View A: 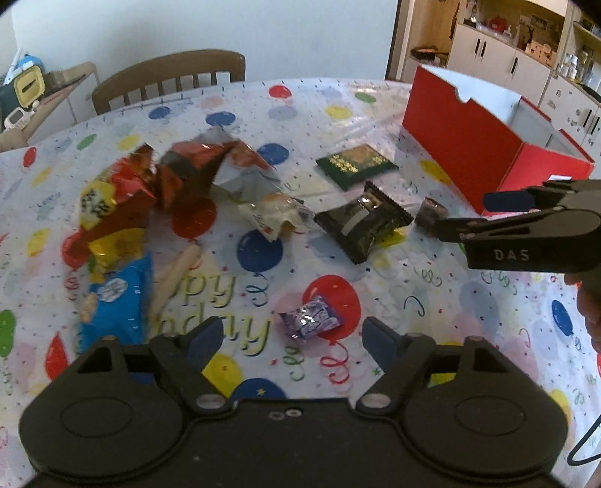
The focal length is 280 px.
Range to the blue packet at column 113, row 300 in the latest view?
~0.148 metres
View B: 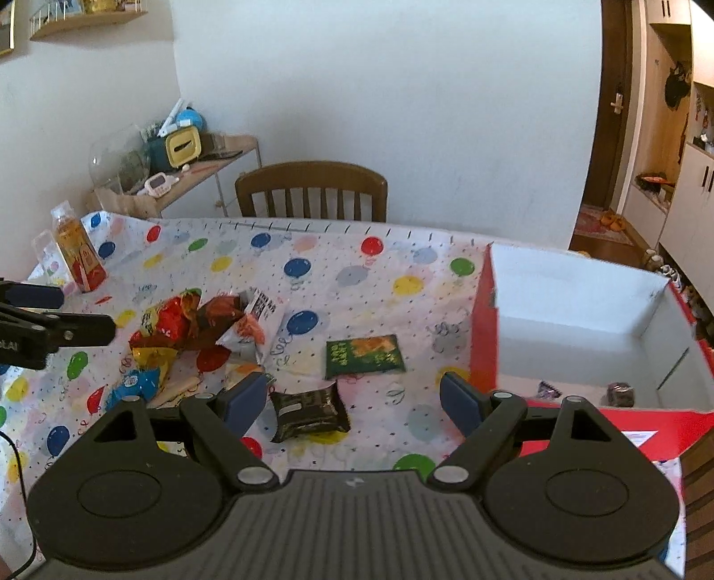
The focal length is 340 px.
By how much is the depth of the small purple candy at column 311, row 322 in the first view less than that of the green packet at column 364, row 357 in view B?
0.180 metres
